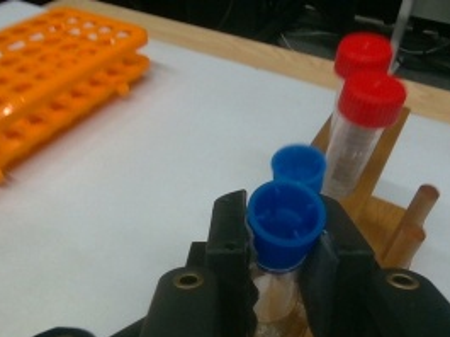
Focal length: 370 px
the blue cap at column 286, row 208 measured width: 1.6 centimeters.
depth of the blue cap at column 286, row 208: 8.6 centimeters.
